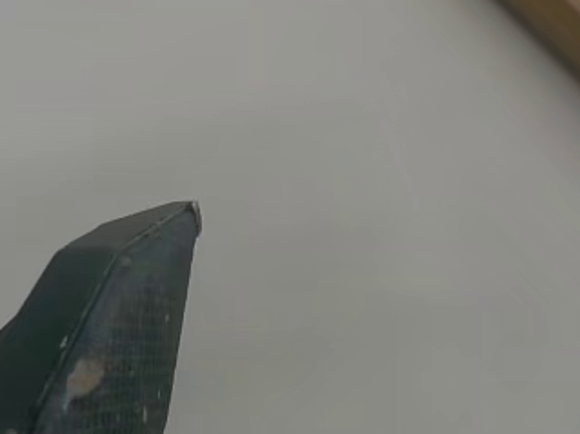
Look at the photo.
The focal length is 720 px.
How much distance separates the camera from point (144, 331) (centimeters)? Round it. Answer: 8 cm.
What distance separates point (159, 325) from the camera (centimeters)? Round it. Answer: 9 cm.
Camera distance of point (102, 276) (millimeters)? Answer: 73 mm.
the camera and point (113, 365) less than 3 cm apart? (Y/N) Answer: N.
